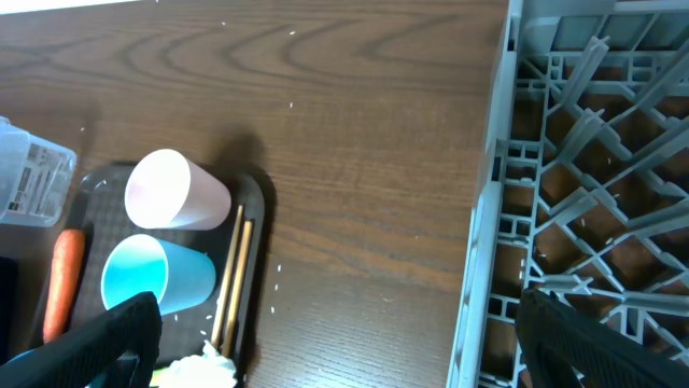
Which way is the light-blue cup located at (154, 265) from the gripper, left or right?
The light-blue cup located at (154, 265)? left.
What is the projected distance from the fingertips to the pink cup located at (176, 195) along the approach direction? Roughly is fine.
Roughly 23 centimeters ahead of the tips.
The pink cup located at (176, 195) is on the left or the right of the end effector?
My answer: left.
